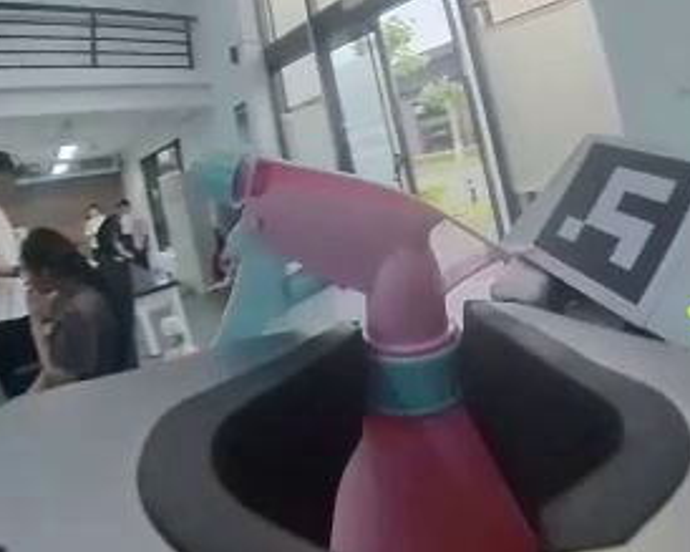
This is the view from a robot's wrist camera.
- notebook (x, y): Not visible.
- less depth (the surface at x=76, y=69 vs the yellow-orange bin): Not found.
